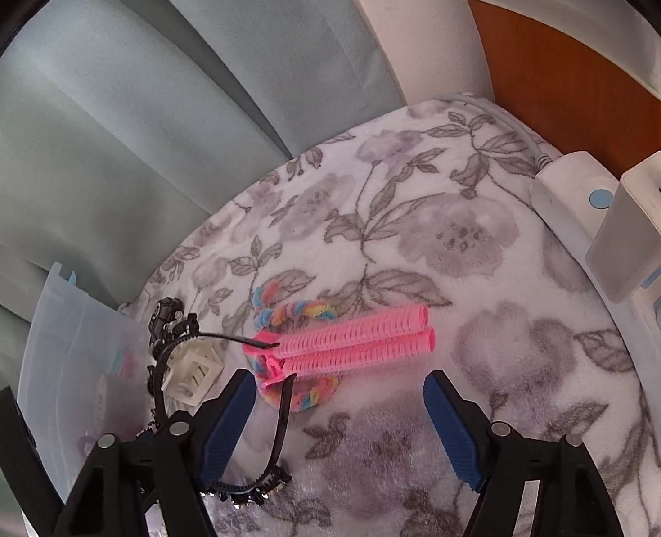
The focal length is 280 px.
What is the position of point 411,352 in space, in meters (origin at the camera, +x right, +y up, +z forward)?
(0.035, -0.036, 0.112)

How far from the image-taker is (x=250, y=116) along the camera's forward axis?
0.219m

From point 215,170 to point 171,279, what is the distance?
0.171 meters

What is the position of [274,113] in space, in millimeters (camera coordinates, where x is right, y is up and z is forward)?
(-52, 143, 223)

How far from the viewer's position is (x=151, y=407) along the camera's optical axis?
240mm

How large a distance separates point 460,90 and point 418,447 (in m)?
0.319

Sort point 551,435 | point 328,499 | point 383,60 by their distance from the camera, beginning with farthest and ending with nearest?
point 383,60, point 328,499, point 551,435

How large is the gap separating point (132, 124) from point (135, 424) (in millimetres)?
303

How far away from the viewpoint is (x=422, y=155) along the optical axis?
199 mm

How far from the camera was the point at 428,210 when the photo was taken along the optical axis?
171mm

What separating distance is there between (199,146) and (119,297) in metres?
0.314

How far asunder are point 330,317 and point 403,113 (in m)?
0.214

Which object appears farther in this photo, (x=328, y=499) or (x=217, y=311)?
(x=217, y=311)

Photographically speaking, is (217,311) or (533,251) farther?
(217,311)

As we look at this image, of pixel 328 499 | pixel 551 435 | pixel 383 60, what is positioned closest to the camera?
pixel 551 435

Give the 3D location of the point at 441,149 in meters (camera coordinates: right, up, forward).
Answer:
(0.086, 0.096, 0.192)

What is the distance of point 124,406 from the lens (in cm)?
21.3

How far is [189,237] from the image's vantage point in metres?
0.323

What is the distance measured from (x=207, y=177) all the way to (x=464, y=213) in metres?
0.239

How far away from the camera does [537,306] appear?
0.356 ft

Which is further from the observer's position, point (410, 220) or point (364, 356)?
point (410, 220)

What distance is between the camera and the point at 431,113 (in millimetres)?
222

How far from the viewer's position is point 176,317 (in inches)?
10.62
